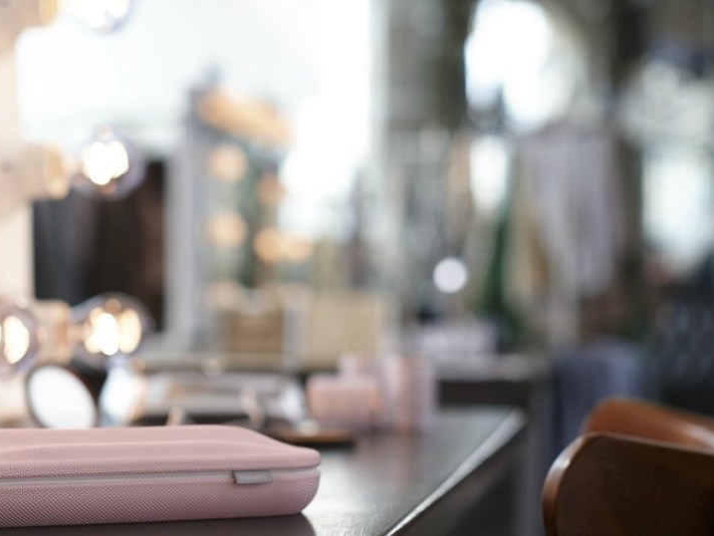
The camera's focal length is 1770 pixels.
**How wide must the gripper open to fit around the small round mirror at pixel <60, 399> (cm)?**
Something like 7 cm.

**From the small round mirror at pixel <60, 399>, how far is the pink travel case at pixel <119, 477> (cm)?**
Best guess: 54 cm.

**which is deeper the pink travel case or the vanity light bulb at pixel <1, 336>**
The vanity light bulb is the farther one.

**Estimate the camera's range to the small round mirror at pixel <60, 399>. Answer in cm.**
About 156 cm.

